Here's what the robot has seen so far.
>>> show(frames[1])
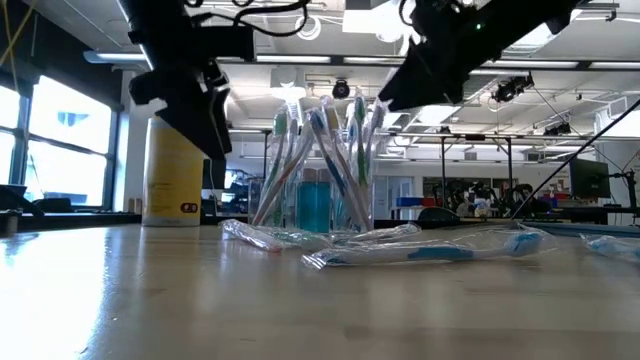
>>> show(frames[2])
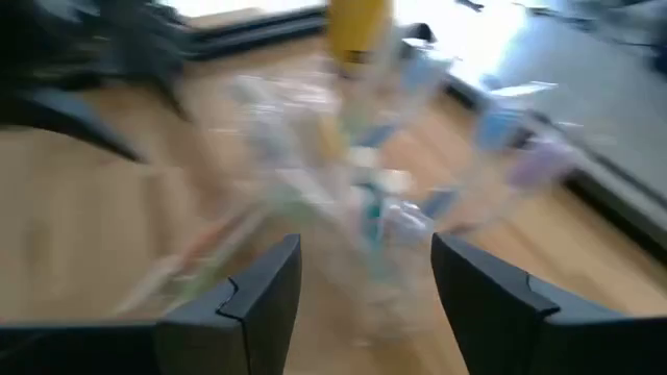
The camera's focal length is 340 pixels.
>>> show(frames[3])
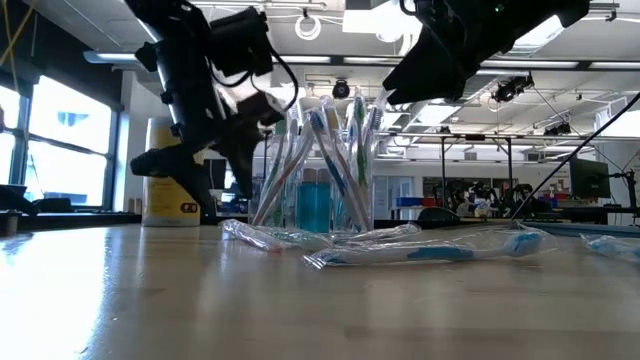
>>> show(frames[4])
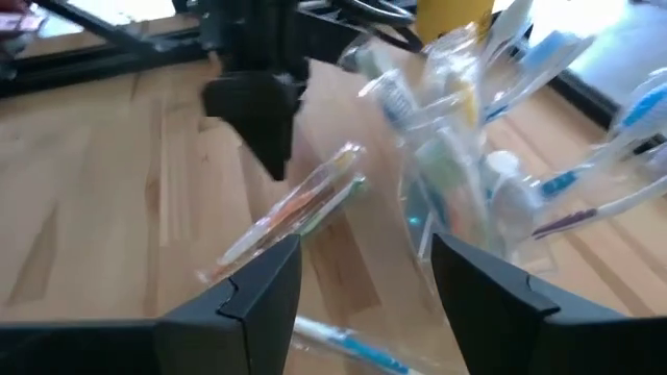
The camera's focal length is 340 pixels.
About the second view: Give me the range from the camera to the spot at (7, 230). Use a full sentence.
The photo places the spot at (7, 230) at a depth of 12.4 in.

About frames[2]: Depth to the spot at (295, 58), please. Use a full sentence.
The distance from the camera to the spot at (295, 58) is 20.7 in.

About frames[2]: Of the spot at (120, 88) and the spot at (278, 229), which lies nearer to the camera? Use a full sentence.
Comparing the spot at (120, 88) with the spot at (278, 229), the nearer to the camera is the spot at (278, 229).

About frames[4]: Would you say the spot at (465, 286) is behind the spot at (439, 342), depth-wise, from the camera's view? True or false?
false

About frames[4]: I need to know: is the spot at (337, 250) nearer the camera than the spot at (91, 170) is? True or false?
true

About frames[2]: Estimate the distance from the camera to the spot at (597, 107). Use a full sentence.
The camera depth at the spot at (597, 107) is 19.2 in.

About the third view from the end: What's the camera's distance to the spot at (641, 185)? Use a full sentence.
The spot at (641, 185) lies at roughly 15.4 in from the camera.

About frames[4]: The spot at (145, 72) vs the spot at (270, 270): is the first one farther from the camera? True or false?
true

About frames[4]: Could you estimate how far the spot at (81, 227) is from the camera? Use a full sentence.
The estimated depth of the spot at (81, 227) from the camera is 13.1 in.

